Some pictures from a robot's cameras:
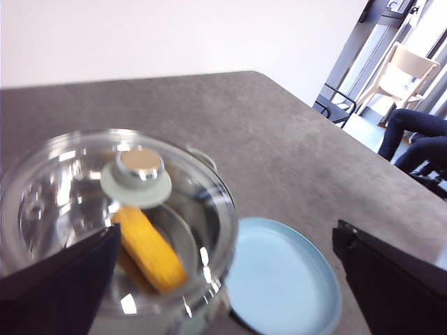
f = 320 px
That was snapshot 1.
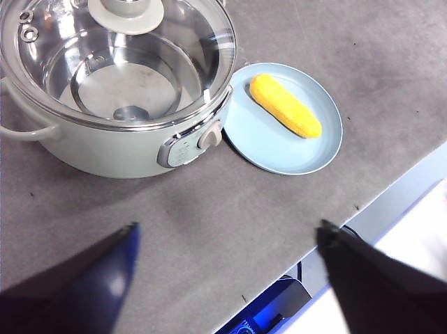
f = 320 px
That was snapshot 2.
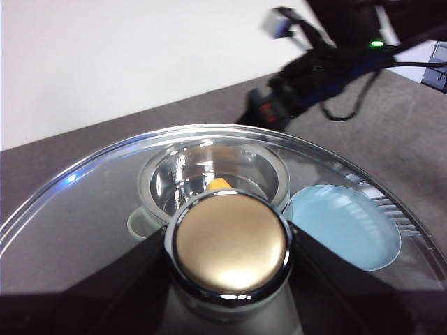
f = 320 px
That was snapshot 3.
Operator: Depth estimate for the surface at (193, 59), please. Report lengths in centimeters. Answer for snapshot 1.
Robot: Approximately 93.7 cm
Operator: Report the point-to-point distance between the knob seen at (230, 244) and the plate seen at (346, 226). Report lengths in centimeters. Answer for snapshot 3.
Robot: Approximately 49.7 cm
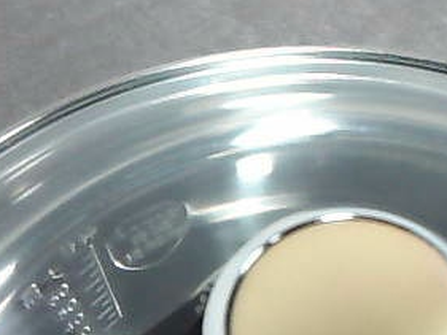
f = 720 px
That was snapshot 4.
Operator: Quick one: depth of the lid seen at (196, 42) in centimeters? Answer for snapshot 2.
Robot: Approximately 40.8 cm
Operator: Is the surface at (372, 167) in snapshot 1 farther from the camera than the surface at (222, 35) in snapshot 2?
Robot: Yes
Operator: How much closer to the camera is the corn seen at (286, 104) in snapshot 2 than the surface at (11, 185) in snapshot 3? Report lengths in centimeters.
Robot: 20.1 cm
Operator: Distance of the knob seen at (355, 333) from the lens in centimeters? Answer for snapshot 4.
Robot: Approximately 9.7 cm
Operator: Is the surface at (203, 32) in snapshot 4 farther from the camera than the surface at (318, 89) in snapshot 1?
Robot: No
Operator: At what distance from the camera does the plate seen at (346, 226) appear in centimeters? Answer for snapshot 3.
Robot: Approximately 54.5 cm
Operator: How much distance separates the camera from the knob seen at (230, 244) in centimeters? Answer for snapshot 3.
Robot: Approximately 9.7 cm
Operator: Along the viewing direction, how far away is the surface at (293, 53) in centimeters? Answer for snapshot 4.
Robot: Approximately 18.7 cm
